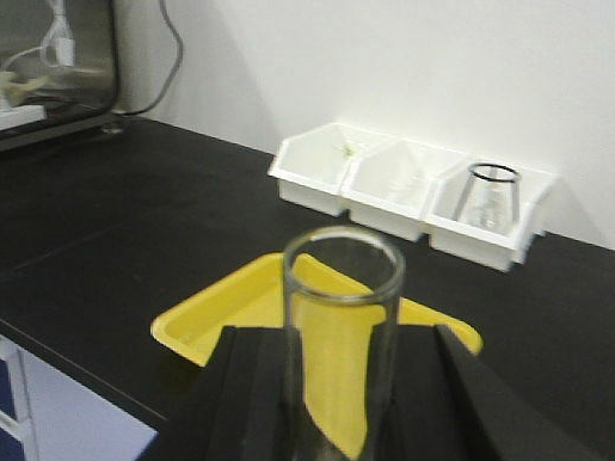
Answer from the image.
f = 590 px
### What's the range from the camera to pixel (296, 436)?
Depth: 10.3 cm.

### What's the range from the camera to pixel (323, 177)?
Depth: 121.7 cm.

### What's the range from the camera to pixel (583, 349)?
Depth: 75.6 cm.

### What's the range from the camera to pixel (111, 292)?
Depth: 82.0 cm.

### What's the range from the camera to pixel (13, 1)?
Depth: 120.1 cm.

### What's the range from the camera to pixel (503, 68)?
Depth: 102.8 cm.

